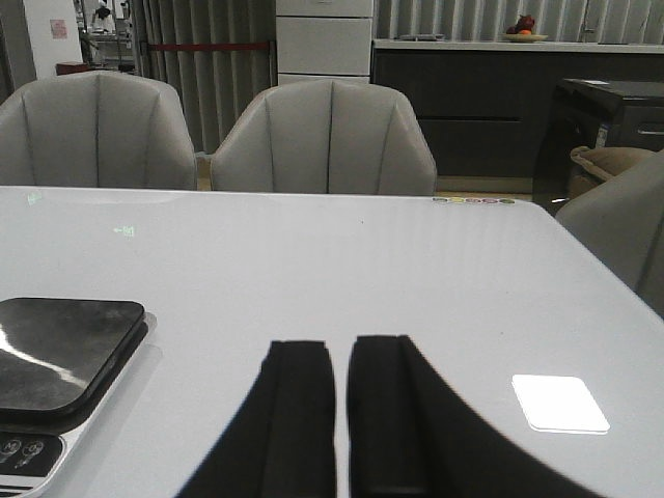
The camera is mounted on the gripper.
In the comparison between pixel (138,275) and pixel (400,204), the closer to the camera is pixel (138,275).
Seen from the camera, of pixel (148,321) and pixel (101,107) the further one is pixel (101,107).
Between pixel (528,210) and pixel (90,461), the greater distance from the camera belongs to pixel (528,210).
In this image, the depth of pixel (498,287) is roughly fifty-eight centimetres.
